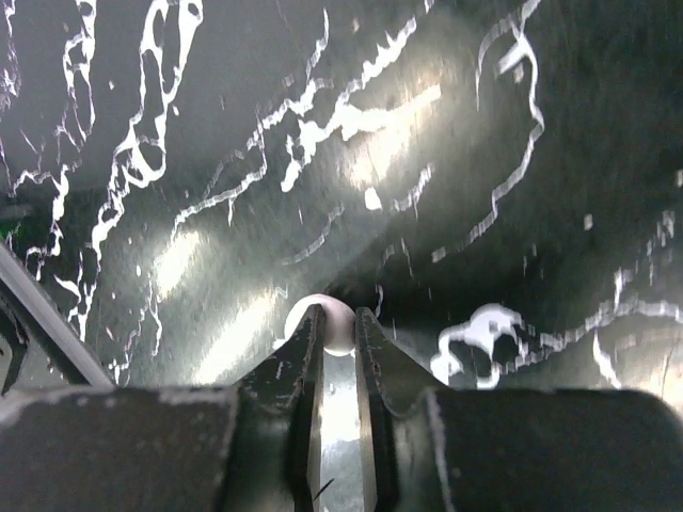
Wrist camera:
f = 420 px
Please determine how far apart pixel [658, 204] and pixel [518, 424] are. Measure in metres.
0.101 m.
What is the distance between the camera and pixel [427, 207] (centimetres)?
13.2 cm.
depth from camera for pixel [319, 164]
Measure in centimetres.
14.5 cm.
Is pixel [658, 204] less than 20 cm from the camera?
Yep.
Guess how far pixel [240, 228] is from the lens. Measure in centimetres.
16.9 cm.
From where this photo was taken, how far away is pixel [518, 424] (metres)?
0.032 m.
